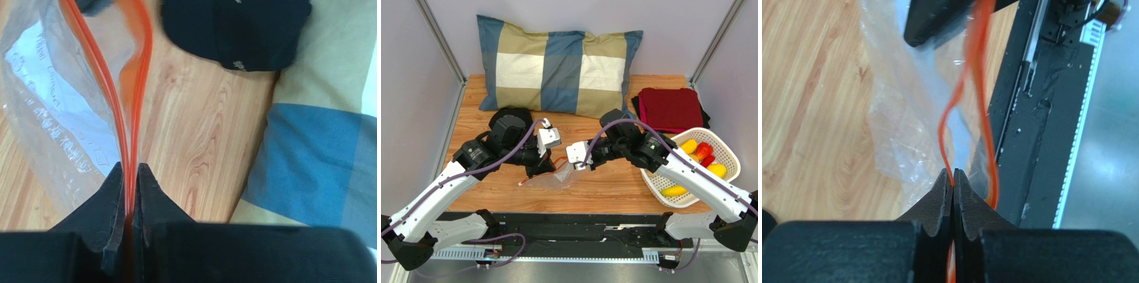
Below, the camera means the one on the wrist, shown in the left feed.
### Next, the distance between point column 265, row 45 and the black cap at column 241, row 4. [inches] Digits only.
2.6

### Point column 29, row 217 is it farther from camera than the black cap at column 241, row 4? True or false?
false

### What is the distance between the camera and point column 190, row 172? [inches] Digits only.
19.8

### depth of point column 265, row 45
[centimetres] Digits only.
48.9

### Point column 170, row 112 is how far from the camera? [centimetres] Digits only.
47.5

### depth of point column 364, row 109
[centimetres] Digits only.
48.7

